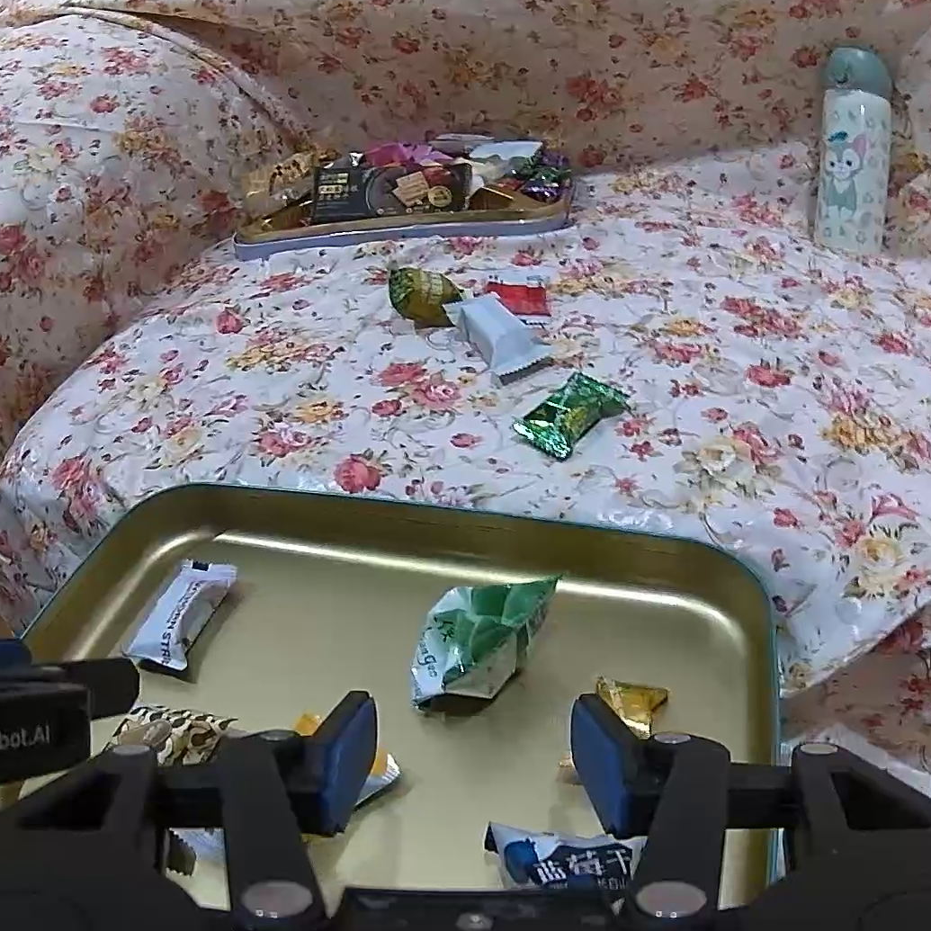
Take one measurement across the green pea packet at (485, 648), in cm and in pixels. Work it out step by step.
Actual size ≈ 4.5 cm
Opposite edges: (480, 586), (490, 697)
Size in pixels = √((490 - 480)² + (697 - 586)²) = 111 px
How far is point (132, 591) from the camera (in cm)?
31.3
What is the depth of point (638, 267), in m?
0.46
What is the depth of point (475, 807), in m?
0.23
